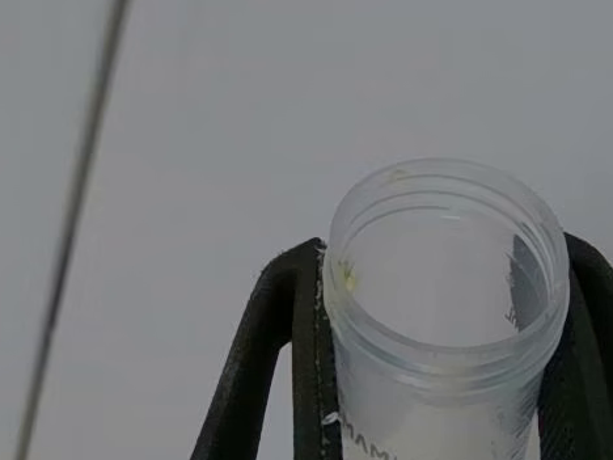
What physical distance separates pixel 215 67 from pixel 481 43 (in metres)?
0.071

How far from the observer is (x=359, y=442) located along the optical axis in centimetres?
15.1

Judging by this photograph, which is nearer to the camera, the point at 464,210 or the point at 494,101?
the point at 464,210

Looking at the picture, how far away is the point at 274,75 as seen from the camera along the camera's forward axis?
235mm

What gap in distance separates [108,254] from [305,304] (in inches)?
5.62

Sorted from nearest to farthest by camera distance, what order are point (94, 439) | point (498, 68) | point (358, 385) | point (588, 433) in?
point (588, 433), point (358, 385), point (498, 68), point (94, 439)

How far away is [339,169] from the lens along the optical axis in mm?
248

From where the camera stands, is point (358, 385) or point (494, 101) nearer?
point (358, 385)

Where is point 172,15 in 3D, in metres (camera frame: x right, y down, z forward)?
(-0.034, -0.056, 0.231)

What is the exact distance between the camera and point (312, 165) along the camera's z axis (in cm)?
24.9

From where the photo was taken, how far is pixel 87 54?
241 millimetres

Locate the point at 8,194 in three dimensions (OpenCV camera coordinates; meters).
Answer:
(-0.091, -0.010, 0.271)

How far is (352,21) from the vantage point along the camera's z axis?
0.225 metres

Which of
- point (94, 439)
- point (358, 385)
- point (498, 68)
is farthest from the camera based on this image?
point (94, 439)

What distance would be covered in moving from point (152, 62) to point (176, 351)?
105 mm

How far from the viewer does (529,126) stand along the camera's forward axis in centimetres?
23.3

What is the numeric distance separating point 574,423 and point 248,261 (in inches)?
6.38

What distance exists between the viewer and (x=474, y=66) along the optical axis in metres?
0.226

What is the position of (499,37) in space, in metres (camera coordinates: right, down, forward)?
(0.050, -0.049, 0.221)

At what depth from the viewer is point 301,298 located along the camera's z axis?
151 mm

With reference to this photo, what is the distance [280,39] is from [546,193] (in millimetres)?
86

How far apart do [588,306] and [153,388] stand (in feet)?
0.649
